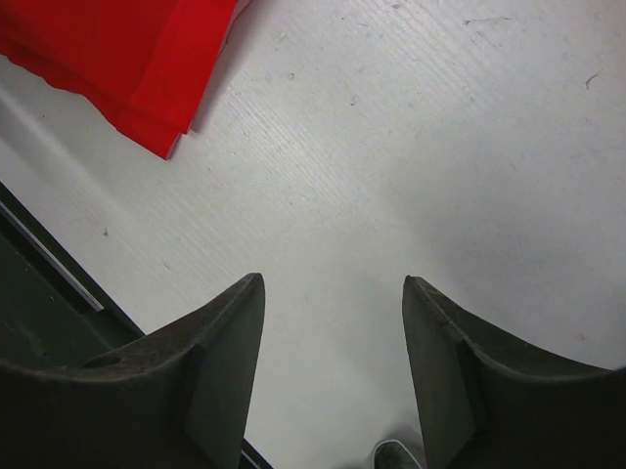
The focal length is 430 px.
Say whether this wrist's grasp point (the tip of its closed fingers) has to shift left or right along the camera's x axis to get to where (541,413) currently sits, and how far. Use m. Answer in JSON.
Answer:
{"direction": "right", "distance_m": 0.021}

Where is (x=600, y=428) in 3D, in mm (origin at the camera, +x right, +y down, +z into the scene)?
(30, 20, 42)

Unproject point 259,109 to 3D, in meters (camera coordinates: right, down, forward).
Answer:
(-0.030, -0.072, 0.248)

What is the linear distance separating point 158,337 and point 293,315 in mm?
188

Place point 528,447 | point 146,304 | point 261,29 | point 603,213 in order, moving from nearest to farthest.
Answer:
point 528,447
point 603,213
point 261,29
point 146,304

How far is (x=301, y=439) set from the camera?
30.0 centimetres

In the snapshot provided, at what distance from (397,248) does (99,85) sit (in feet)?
0.665

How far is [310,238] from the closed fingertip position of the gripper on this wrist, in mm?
111

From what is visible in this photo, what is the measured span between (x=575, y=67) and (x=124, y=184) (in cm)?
27.1

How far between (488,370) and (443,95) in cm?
18.3

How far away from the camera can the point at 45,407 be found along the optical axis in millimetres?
45

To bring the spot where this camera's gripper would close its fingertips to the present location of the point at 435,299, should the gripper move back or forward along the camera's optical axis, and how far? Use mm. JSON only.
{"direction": "back", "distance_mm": 35}

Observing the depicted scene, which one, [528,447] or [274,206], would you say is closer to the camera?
[528,447]

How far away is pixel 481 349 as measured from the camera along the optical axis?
8.0 cm

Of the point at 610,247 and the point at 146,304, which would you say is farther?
the point at 146,304

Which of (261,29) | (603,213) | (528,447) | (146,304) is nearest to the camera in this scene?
(528,447)

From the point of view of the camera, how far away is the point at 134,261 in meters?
0.302

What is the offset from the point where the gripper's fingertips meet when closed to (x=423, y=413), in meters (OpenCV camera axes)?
(0.023, 0.031, -0.036)

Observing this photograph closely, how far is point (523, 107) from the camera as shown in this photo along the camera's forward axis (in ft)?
0.679

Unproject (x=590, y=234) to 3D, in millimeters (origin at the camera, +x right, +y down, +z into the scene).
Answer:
(146, 0, 212)

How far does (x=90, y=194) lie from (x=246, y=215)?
0.116m

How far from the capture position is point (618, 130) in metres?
0.197

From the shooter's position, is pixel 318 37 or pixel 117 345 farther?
pixel 117 345

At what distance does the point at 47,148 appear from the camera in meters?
0.298

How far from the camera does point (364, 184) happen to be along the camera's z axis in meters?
0.241

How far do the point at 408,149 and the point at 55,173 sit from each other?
0.241 metres

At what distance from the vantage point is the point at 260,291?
0.144m
